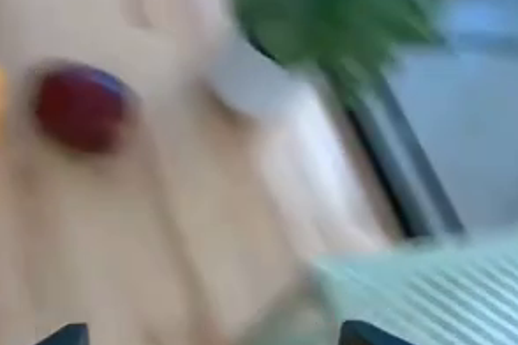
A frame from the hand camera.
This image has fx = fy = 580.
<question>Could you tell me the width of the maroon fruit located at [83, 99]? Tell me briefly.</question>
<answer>The maroon fruit located at [83, 99] is approximately 2.9 inches in width.</answer>
